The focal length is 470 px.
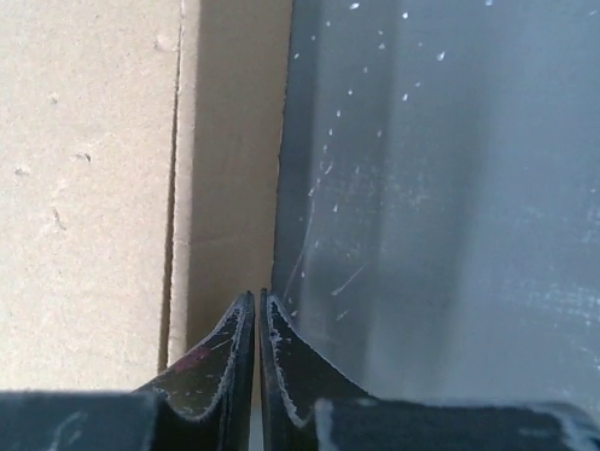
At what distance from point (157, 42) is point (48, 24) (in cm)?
4.4

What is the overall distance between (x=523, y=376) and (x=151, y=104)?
144 mm

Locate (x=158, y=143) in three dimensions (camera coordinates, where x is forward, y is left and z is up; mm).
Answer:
(130, 39, 23)

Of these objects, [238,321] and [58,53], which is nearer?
[238,321]

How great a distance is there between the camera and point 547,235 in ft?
0.50

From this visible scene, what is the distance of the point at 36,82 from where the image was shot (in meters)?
0.15

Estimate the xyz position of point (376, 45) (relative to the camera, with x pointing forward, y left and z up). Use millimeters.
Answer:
(170, -27, 63)

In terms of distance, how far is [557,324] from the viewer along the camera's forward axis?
15.3 cm

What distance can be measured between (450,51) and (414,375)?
0.366 ft

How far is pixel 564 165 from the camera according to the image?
15.0 centimetres

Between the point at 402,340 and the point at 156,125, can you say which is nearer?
the point at 156,125

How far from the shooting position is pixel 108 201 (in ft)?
0.45

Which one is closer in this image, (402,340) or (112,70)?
(112,70)

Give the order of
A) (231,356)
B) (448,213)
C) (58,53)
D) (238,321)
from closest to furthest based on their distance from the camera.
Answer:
(231,356), (238,321), (58,53), (448,213)

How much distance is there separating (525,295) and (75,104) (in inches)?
6.06

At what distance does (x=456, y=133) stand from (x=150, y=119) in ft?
0.32

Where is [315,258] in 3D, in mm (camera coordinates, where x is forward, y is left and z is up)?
(182, -6, -13)

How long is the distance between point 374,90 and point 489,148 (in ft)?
0.14

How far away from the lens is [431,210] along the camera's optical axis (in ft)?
0.54

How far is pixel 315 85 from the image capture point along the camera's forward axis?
0.18 metres

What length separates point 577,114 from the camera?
0.15 m

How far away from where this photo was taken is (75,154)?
0.466 feet

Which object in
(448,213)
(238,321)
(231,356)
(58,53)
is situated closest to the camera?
(231,356)
